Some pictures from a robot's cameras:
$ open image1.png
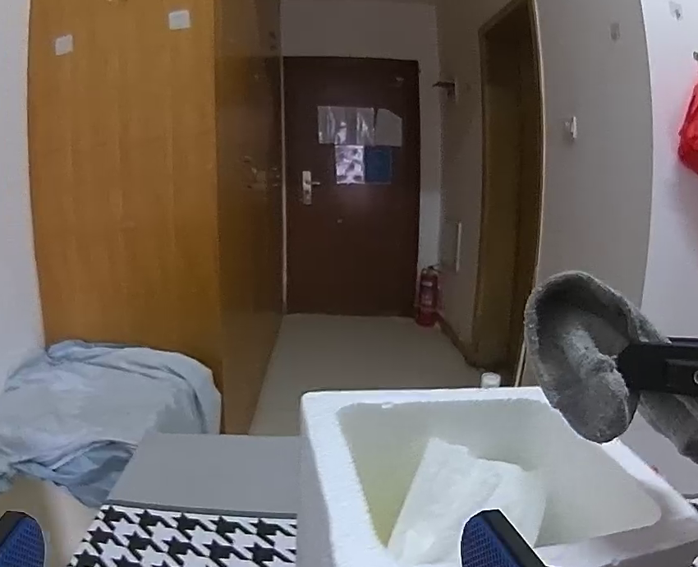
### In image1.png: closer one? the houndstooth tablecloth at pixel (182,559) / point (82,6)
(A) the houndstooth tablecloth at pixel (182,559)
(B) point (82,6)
A

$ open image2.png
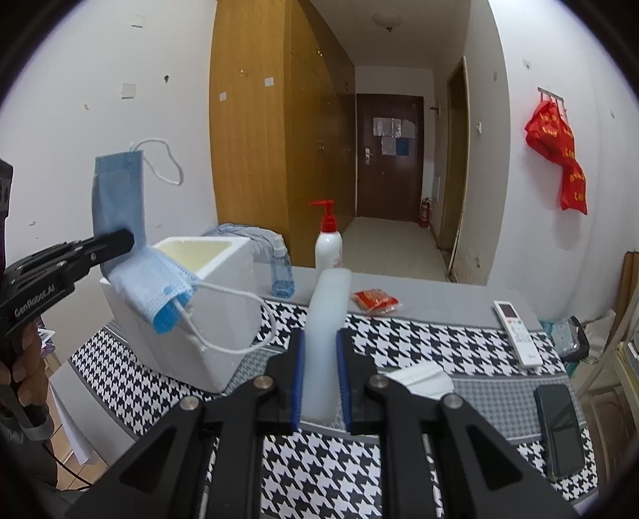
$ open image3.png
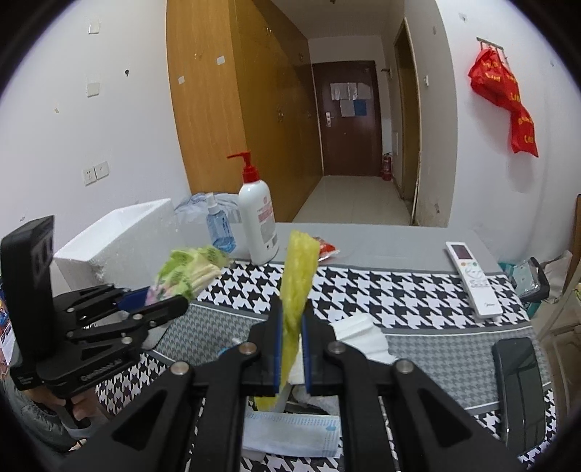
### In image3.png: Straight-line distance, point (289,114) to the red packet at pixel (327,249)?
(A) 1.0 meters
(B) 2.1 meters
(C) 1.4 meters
B

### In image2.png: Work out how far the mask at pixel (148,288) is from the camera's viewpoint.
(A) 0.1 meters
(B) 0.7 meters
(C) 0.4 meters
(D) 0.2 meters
A

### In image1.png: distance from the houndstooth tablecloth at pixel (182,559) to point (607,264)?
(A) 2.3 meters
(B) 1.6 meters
B

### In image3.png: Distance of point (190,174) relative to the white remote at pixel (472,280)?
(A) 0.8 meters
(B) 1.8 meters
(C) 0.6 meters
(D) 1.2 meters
B

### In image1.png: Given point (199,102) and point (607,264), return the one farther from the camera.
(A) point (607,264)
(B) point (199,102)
A

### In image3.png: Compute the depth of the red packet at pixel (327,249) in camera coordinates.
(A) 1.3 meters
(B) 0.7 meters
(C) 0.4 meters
C

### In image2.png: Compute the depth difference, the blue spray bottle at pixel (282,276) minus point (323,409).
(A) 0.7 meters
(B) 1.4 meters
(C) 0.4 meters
C

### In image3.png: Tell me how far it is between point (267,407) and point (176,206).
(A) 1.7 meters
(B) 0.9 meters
A

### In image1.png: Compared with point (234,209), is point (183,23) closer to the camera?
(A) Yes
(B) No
A

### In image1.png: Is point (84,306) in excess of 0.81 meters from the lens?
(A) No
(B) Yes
B

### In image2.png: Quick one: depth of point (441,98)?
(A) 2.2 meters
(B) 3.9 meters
A

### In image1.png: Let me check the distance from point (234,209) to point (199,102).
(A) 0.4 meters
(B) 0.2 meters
A

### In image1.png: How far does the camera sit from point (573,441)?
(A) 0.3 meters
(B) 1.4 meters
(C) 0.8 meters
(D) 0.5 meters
A

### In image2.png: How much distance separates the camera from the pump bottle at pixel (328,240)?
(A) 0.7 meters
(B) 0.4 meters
B

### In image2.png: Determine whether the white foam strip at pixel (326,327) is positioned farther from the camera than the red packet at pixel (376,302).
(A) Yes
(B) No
B

